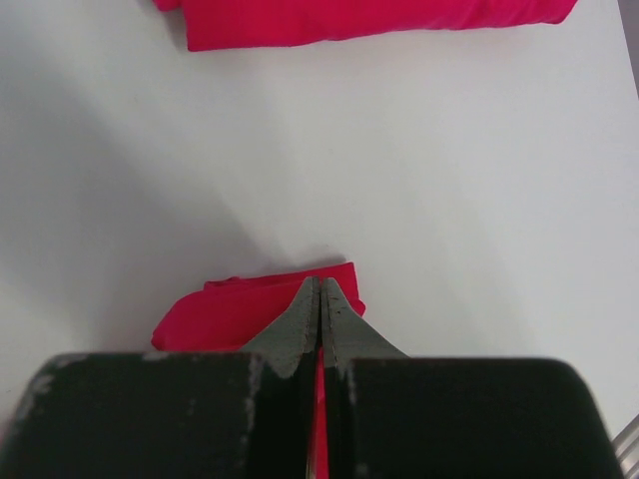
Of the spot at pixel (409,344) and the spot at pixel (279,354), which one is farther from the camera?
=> the spot at pixel (409,344)
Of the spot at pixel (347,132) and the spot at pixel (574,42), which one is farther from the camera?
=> the spot at pixel (574,42)
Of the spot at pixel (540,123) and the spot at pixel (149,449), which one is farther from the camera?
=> the spot at pixel (540,123)
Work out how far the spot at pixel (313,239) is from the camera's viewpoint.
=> about 21.2 cm
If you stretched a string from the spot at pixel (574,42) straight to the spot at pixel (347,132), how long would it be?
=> about 17.6 cm
